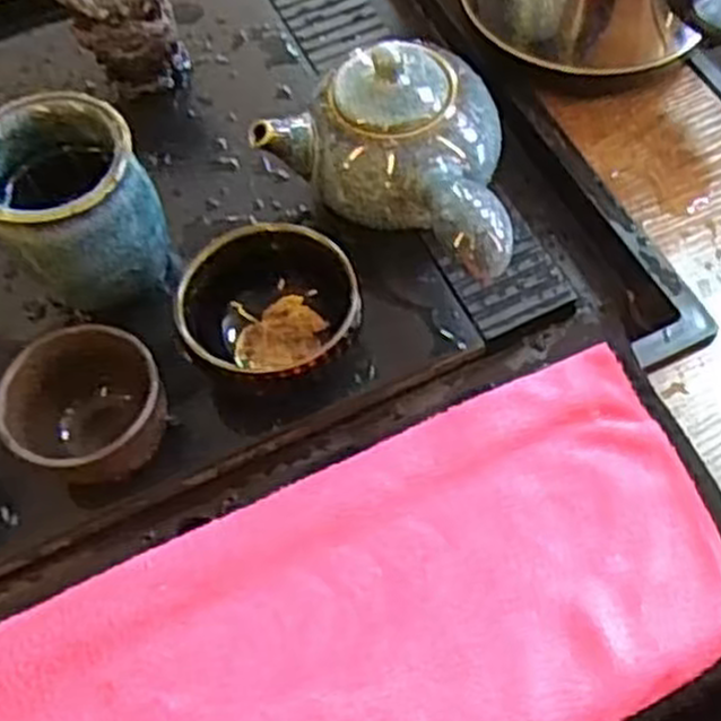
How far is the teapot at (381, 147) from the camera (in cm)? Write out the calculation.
Edge pixels: (250, 128), (513, 247)
Actual span ≈ 13.1 cm
Span in pixels = sqrt((513 - 250)^2 + (247 - 128)^2) = 289 px
Focal length ≈ 900 px
Depth = focal length * actual span / span in pixels = 900 * 13.1 / 289 = 40.8 cm
